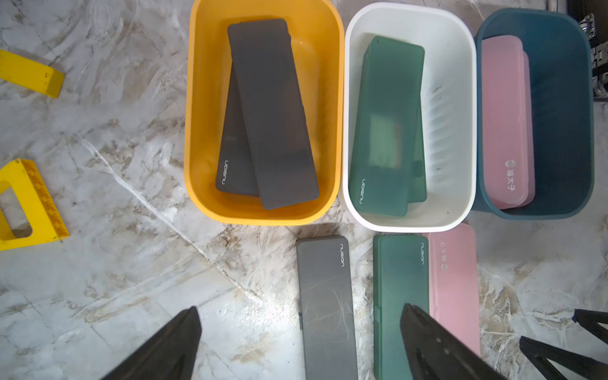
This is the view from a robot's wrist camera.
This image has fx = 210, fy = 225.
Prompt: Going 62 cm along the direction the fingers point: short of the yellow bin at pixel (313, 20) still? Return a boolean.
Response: false

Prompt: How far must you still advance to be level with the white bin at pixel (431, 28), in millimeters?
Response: 253 mm

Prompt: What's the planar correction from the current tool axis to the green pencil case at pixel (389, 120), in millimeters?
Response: right 106 mm and up 50 mm

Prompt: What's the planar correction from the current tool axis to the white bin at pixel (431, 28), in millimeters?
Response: right 158 mm and up 143 mm

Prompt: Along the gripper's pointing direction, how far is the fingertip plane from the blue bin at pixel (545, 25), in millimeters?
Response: 269 mm

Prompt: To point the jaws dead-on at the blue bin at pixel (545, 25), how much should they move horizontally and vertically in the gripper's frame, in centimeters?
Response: right 30.8 cm and up 14.8 cm

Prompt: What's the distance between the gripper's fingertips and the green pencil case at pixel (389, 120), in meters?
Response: 0.235 m

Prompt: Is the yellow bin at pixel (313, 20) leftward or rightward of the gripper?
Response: right

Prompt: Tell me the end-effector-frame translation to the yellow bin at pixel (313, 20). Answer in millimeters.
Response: right 16 mm, up 150 mm and forward 254 mm

